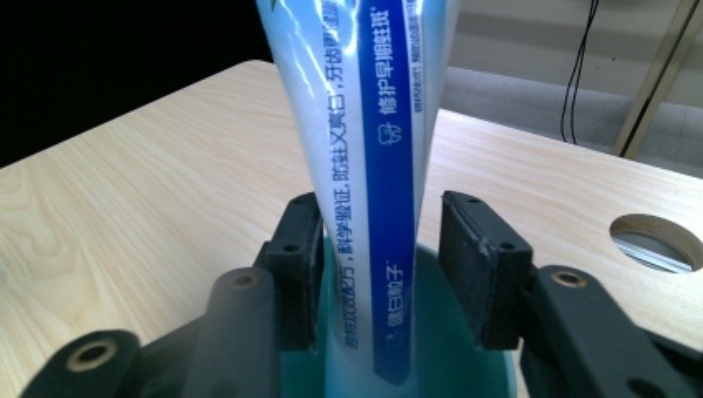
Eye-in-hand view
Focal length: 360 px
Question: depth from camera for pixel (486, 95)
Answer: 162.9 cm

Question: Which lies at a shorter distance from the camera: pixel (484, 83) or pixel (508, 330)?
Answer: pixel (508, 330)

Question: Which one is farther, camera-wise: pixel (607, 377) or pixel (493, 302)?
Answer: pixel (493, 302)

